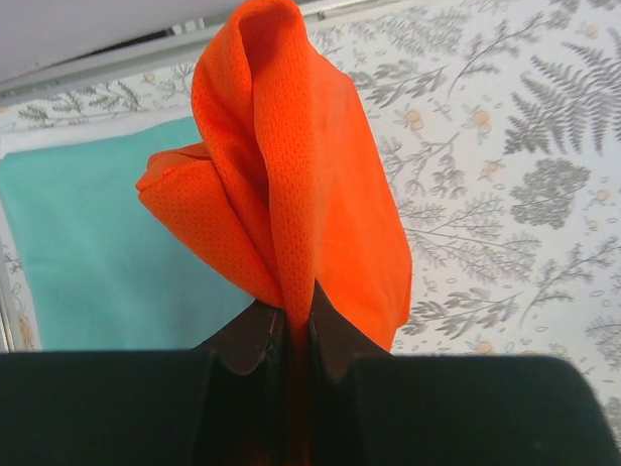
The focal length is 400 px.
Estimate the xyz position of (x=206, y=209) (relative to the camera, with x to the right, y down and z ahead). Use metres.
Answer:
(-0.029, -0.007, 0.110)

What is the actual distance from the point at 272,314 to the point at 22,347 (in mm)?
328

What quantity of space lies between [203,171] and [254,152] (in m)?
0.016

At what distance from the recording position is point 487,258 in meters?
0.333

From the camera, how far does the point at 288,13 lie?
0.357 ft

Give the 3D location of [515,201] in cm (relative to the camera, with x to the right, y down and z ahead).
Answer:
(17.3, -2.7, 33.7)

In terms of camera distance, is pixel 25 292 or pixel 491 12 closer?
pixel 25 292

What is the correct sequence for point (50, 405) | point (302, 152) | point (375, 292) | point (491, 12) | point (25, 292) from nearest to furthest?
point (50, 405) → point (302, 152) → point (375, 292) → point (25, 292) → point (491, 12)

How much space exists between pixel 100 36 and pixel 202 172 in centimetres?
29.1

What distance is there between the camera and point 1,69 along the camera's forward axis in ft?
1.029

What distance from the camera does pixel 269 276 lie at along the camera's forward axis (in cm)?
11.2

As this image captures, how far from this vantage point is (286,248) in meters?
0.106

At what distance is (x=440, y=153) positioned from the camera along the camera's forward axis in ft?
1.105

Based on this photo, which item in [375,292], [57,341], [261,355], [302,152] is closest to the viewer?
[261,355]

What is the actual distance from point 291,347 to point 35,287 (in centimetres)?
25.6

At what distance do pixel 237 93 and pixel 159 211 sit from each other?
0.040 metres

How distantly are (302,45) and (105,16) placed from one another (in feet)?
0.905

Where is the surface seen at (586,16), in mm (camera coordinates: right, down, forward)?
(239, -187, 348)

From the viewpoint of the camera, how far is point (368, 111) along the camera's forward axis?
1.105 ft

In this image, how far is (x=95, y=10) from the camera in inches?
11.72

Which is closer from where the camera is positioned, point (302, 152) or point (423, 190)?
point (302, 152)

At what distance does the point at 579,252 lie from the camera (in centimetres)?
33.6

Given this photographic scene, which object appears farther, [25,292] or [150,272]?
[25,292]
